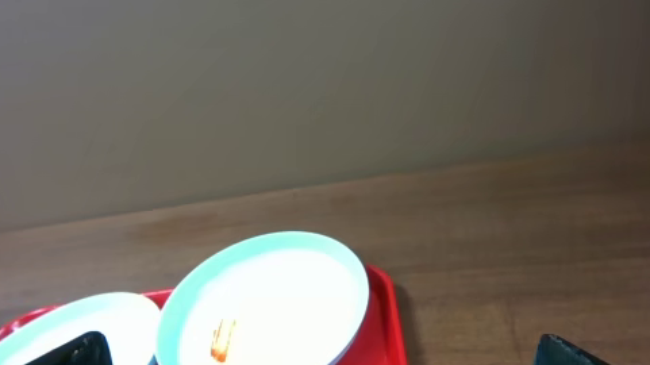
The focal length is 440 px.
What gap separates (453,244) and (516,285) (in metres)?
0.09

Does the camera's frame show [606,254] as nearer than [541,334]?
No

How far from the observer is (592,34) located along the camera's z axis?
54.1cm

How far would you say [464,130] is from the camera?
60.5 centimetres

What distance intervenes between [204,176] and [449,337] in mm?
454

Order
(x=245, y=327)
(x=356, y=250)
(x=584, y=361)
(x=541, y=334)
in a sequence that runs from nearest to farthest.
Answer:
1. (x=584, y=361)
2. (x=541, y=334)
3. (x=245, y=327)
4. (x=356, y=250)

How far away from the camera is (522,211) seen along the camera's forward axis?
47.0 cm

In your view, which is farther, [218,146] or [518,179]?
[218,146]

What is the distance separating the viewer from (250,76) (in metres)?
0.60

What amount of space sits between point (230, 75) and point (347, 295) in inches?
14.24

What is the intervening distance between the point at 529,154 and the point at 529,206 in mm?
142

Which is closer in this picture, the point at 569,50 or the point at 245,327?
the point at 245,327

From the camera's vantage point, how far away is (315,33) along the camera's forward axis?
0.57 m

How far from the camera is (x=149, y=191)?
68.6 centimetres

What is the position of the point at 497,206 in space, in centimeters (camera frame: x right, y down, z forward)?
(19.3, 2.7, 48.9)

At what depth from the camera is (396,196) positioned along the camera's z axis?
0.56 m

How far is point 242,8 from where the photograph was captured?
56.0cm

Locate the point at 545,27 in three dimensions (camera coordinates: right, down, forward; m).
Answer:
(0.271, -0.190, 0.542)

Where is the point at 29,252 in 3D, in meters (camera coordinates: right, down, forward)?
(-0.439, 0.103, 0.639)

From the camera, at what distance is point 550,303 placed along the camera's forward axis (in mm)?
342

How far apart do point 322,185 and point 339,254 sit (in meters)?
0.24

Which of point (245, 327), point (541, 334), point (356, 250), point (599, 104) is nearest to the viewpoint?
point (541, 334)

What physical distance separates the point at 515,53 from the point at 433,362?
1.362 ft
